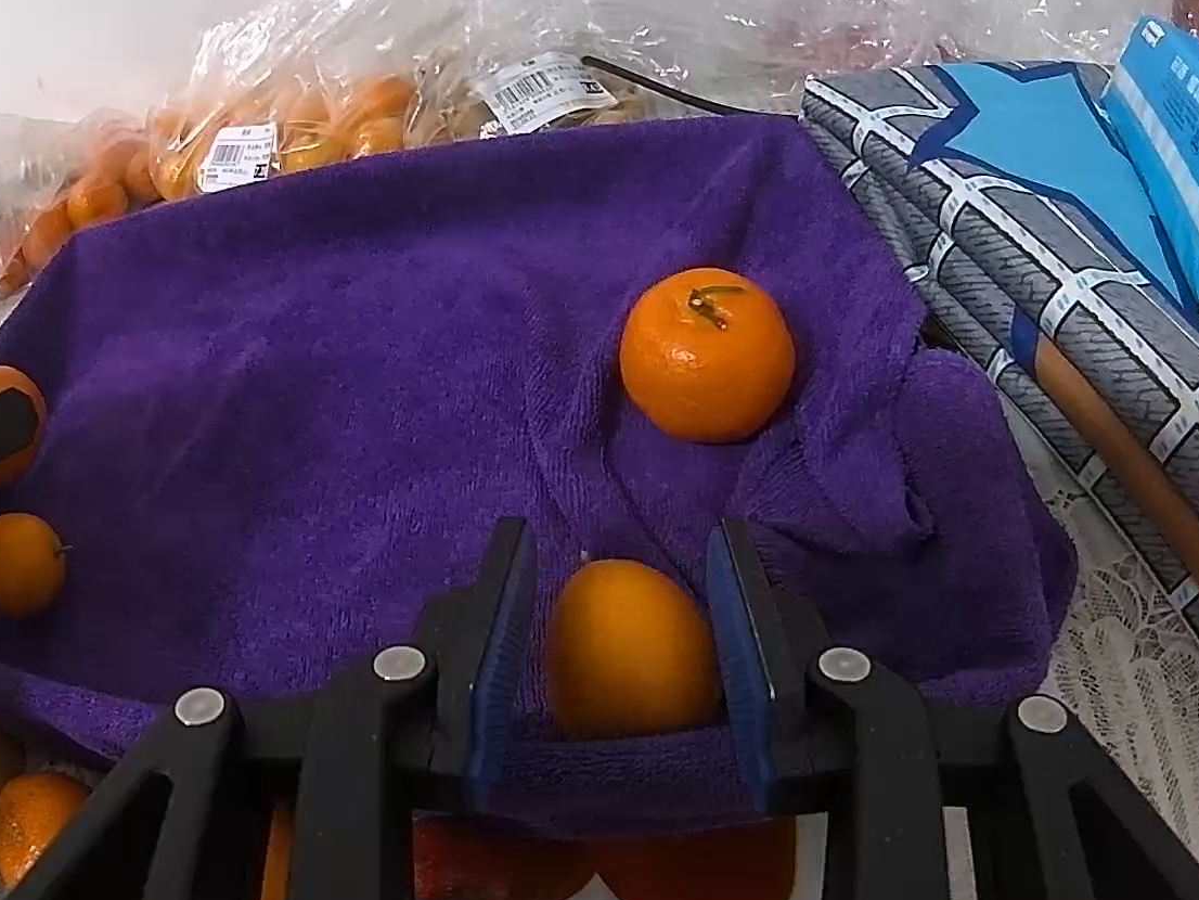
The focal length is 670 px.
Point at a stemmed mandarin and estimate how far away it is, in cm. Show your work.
Location: (707, 356)
Opposite edges: (621, 335), (793, 378)
Size in pixels = sqrt((793 - 621)^2 + (378 - 335)^2) = 177 px
True size: about 4.2 cm
Depth = focal length * true size / size in pixels = 670 * 4.2 / 177 = 15.9 cm
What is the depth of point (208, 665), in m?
0.129
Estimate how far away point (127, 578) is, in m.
0.145
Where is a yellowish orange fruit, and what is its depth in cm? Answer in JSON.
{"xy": [631, 648], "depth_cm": 10.5}
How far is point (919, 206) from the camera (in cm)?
17.8
